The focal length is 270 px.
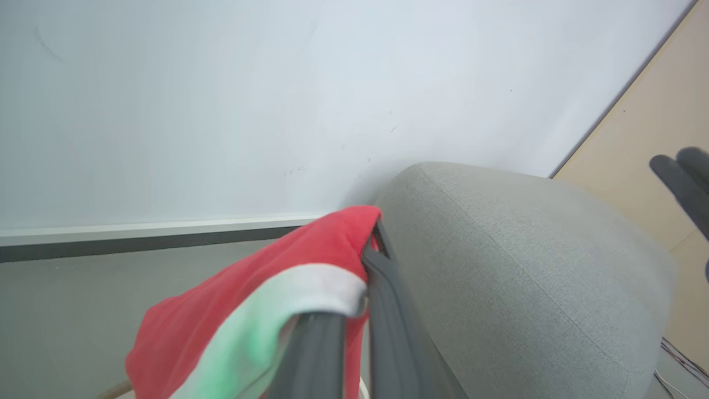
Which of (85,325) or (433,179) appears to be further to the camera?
(433,179)

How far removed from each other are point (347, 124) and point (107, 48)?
0.379 metres

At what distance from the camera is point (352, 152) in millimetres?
609

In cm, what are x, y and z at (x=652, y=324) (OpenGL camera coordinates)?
(46.4, -17.4, -39.3)

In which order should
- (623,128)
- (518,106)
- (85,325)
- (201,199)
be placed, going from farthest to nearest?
1. (623,128)
2. (518,106)
3. (201,199)
4. (85,325)

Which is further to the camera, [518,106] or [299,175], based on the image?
[518,106]

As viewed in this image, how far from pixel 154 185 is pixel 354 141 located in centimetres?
38.2

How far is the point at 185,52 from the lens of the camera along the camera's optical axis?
347 mm

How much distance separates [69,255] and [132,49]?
36.6 centimetres

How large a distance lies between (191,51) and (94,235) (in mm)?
340

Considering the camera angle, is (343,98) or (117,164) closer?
(117,164)

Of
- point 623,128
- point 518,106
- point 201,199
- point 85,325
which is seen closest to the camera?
point 85,325

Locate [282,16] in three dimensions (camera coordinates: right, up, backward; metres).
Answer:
(-0.105, 0.281, -0.375)

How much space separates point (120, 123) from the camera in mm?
359

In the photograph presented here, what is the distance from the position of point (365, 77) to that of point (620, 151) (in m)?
1.180

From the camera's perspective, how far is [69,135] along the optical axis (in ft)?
1.103

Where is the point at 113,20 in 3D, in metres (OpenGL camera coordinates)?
(-0.280, 0.224, -0.290)

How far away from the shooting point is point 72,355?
34.6 centimetres

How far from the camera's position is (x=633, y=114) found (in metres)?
1.002

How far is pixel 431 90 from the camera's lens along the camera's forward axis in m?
0.605

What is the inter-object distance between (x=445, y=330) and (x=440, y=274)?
10.0 cm

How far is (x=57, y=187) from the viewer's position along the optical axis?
0.365 metres

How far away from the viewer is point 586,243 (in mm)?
502
